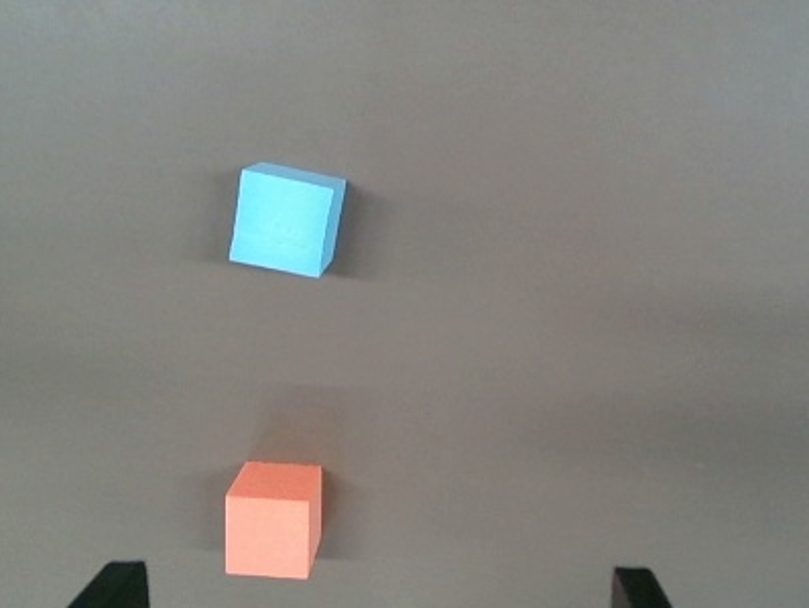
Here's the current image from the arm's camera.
Cropping slivers off the image's lower edge, which object is lost sooner, the blue block @ (287, 208) or the orange block @ (275, 499)?
the orange block
Scrolling through this picture from its upper end, which of the blue block @ (287, 208) or the orange block @ (275, 499) do you come across first?
the blue block
